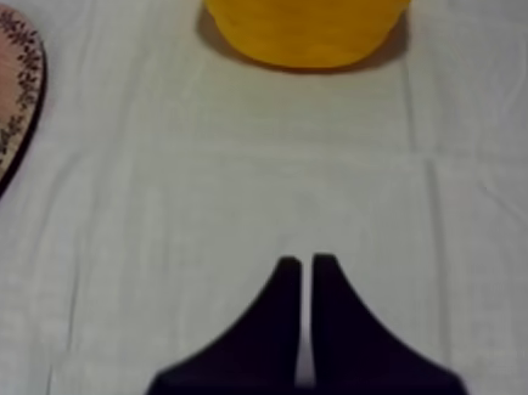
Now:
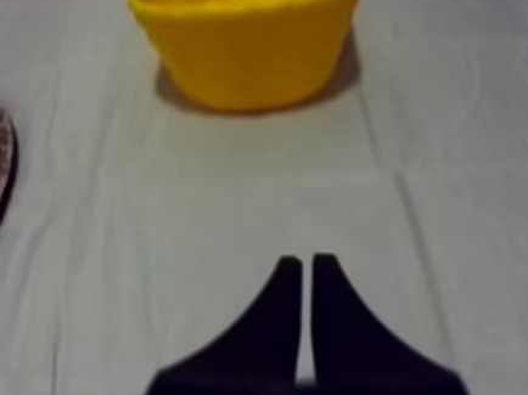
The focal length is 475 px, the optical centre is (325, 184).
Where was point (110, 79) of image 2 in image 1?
[149, 10]
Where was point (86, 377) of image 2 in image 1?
[102, 328]
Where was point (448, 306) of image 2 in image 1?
[452, 307]
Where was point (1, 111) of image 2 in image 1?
[33, 32]
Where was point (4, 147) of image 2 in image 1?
[33, 74]
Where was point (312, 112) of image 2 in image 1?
[353, 80]
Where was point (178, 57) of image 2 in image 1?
[226, 9]
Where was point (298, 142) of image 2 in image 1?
[336, 112]
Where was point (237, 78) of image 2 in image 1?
[285, 39]
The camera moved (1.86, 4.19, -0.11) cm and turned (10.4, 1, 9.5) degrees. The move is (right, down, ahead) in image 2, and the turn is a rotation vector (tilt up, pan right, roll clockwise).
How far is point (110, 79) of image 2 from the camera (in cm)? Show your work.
In image 1: (149, 10)
Lens distortion: too large to triangulate
Estimated depth ≈ 41.1 cm
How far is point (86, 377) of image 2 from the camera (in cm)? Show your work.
In image 1: (102, 328)
Lens distortion: too large to triangulate
Estimated depth ≈ 23.5 cm
